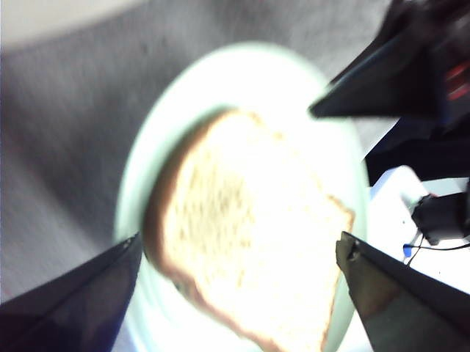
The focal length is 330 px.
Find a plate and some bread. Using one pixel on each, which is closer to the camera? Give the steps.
Plate: at (263, 78), depth ≈ 23.4 cm
Bread: at (244, 227), depth ≈ 18.7 cm
Compare the depths: 18.7 < 23.4
Closer: bread
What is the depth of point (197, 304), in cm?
17.4
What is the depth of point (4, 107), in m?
0.27
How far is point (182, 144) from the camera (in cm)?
17.8
